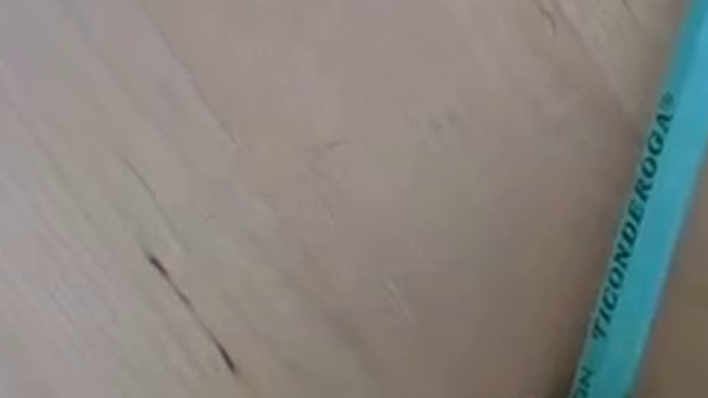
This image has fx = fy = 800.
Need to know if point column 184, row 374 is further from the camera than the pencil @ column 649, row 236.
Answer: Yep.
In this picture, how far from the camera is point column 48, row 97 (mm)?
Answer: Depth: 113 mm.
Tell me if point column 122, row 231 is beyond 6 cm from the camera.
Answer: Yep.
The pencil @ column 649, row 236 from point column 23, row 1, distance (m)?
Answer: Looks like 0.083 m.
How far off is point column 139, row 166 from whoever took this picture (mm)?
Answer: 110 mm.
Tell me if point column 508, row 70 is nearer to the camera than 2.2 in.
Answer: Nope.
